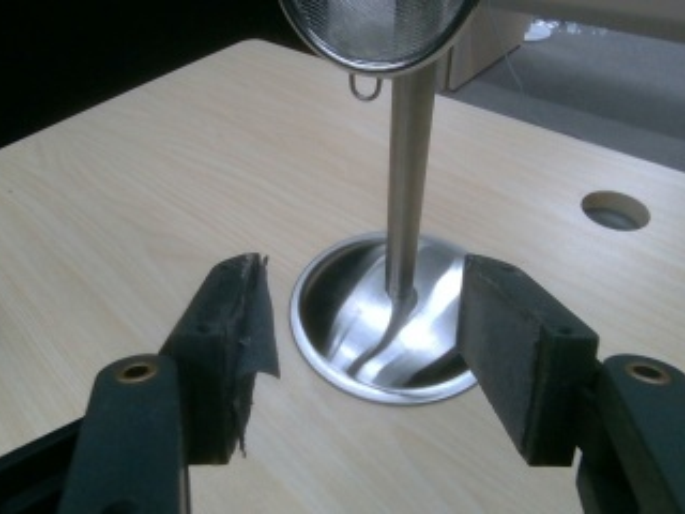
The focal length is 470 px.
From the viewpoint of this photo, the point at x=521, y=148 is 46.2 centimetres away.
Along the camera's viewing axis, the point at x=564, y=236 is 37.5 centimetres out.
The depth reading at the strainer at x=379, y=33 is 18.6 centimetres.
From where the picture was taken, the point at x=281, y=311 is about 32.6 centimetres away.
